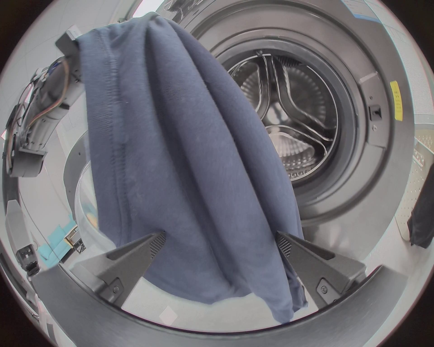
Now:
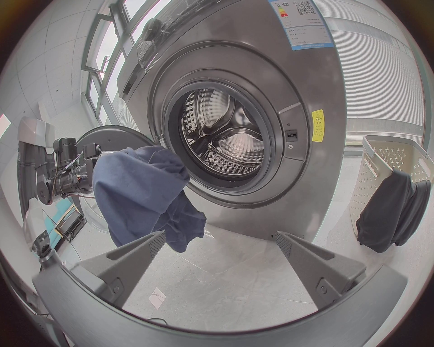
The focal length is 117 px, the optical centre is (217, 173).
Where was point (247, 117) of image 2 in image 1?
[284, 113]
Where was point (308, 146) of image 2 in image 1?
[391, 127]
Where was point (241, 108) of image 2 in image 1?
[276, 103]
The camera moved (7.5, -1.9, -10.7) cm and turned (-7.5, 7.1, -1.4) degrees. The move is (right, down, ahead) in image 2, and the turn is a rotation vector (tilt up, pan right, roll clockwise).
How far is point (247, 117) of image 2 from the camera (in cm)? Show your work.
Same point in image 1: (284, 113)
Lens distortion: too large to triangulate
Depth ≈ 46.1 cm
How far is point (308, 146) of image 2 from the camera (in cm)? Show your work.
Same point in image 1: (391, 127)
Lens distortion: too large to triangulate
Depth ≈ 17.4 cm
